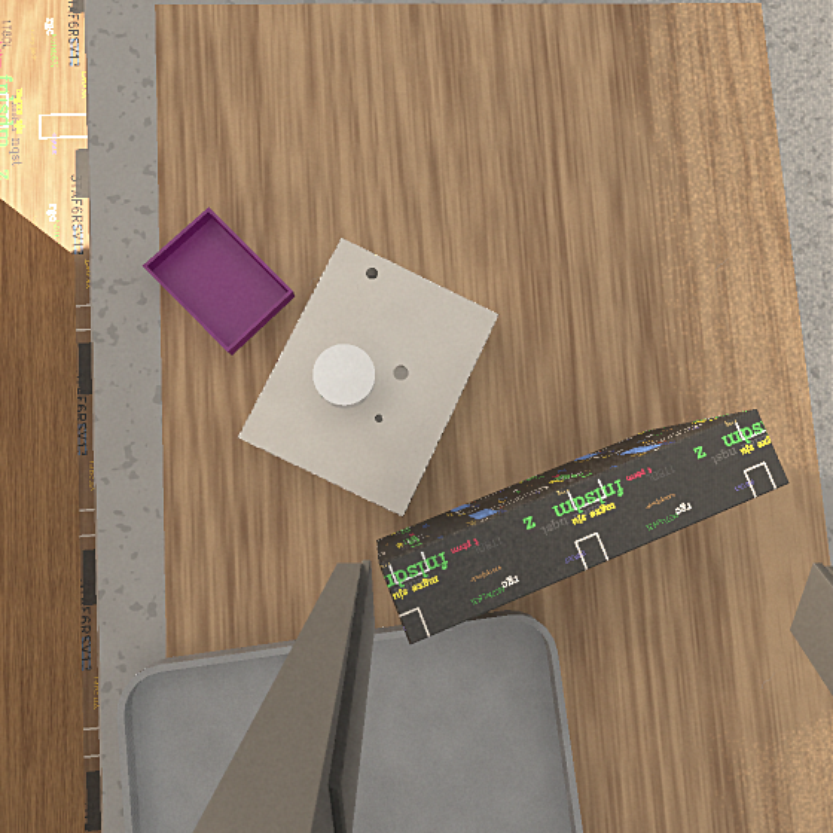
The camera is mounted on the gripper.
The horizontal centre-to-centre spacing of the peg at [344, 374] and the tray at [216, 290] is 86 millimetres.
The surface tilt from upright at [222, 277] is 90 degrees.
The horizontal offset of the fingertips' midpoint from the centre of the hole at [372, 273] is 136 millimetres.
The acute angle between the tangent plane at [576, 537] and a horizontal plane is 0 degrees.
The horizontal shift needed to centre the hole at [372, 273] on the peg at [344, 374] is 58 millimetres.
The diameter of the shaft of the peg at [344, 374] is 31 millimetres.
